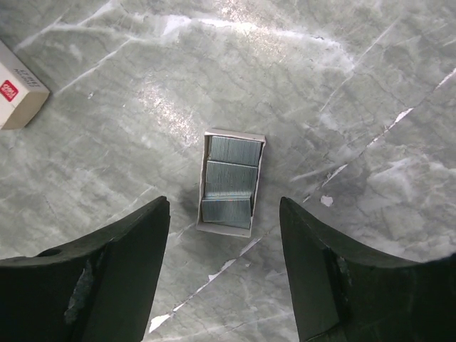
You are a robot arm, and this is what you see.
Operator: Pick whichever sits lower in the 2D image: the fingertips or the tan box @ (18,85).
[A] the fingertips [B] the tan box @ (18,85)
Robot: A
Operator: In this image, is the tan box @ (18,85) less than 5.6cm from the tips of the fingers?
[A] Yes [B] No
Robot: B
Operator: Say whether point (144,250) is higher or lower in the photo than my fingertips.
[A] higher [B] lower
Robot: B
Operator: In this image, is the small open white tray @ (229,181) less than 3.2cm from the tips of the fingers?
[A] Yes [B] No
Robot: A
